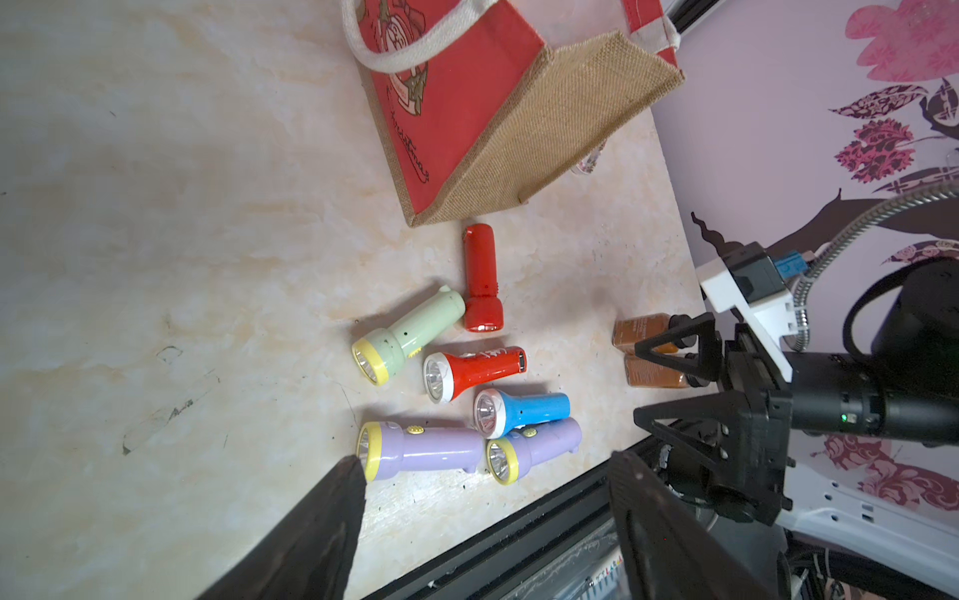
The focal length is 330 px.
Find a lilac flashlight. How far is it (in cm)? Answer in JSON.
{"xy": [394, 448], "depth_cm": 29.4}
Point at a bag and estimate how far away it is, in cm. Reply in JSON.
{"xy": [491, 107], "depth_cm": 24.8}
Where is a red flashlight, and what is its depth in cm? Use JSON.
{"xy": [484, 307], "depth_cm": 37.6}
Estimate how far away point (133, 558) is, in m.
0.234
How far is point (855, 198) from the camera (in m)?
0.564
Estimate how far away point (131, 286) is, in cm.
26.2
